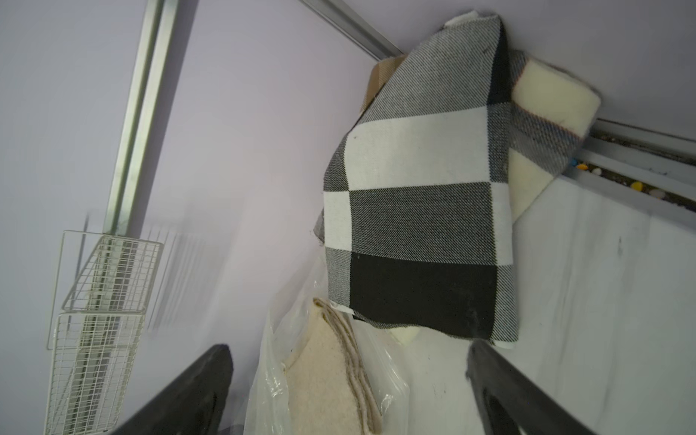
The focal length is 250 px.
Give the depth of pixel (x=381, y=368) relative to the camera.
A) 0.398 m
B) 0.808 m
A)
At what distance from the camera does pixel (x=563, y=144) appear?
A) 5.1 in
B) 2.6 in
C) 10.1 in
C)
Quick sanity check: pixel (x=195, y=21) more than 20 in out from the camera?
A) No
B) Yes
A)
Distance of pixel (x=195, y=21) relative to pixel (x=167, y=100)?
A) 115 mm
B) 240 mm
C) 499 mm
A)
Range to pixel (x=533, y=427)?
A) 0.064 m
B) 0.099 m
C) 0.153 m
A)
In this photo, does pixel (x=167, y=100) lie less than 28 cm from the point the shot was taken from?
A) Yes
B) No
B)
